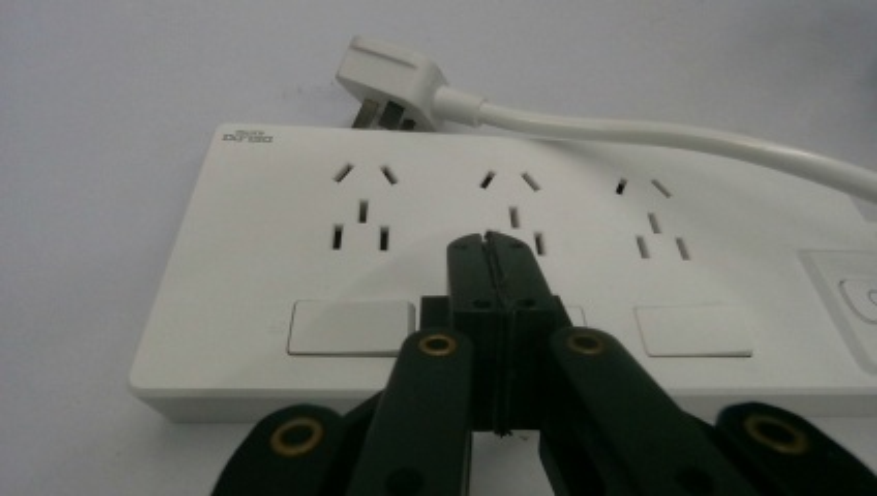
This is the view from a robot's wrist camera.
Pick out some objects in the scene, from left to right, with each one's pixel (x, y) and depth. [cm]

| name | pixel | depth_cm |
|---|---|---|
| white power strip | [300, 261] | 11.7 |
| white power plug | [396, 79] | 14.9 |

